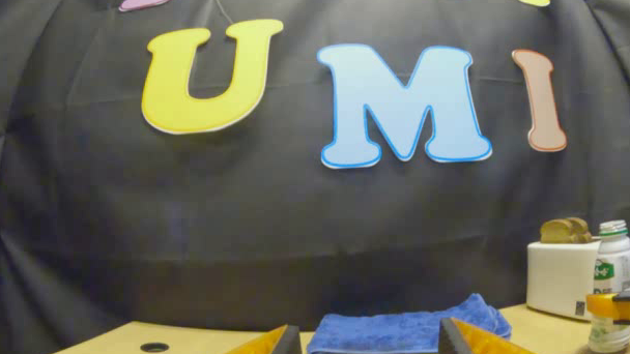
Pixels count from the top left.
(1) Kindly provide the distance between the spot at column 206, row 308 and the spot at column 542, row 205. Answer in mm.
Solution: The distance is about 848 mm.
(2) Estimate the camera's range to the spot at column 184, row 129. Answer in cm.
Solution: About 71.2 cm from the camera.
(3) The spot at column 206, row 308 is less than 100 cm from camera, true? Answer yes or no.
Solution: yes
